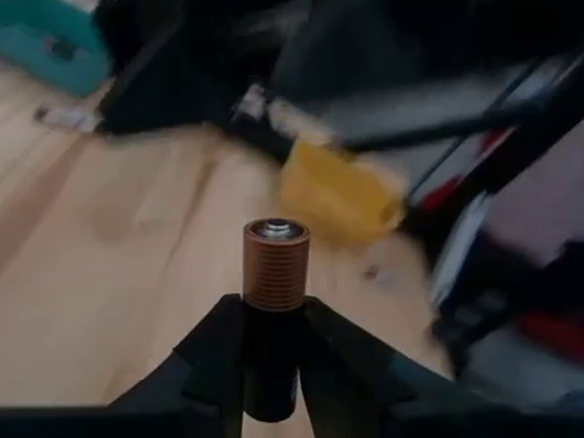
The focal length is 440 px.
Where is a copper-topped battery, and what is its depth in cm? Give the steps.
Location: (275, 280)
Opposite edges: (273, 311), (277, 218)
Apparent span = sqrt((277 - 273)**2 + (311 - 218)**2) = 93 px
Physical span ~ 2.0 cm
Depth = focal length * physical span / apparent span = 440 * 2.0 / 93 = 9.5 cm
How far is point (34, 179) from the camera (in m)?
0.40
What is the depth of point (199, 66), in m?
0.17
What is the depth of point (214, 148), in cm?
57.0
